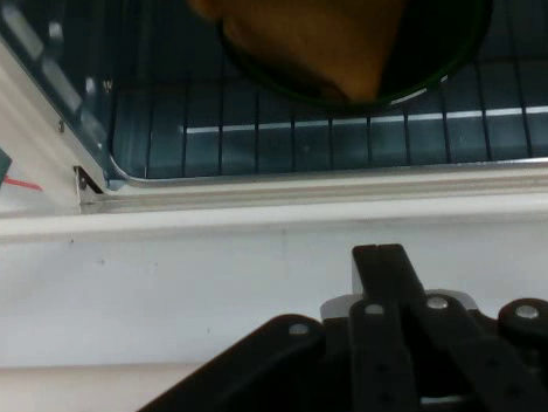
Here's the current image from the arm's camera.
The depth of the point at (219, 256) exceeds that of the dark dish at (445, 31) by 8 cm.
Ranking the point at (492, 410) and the point at (242, 249) by depth, the farther comes out as the point at (242, 249).
Looking through the camera, the point at (247, 377) is about 12 cm away.
The z-distance from the camera to the point at (244, 373) is 13 cm.
Of the point at (449, 304) and the point at (129, 268), the lower depth value goes to the point at (449, 304).
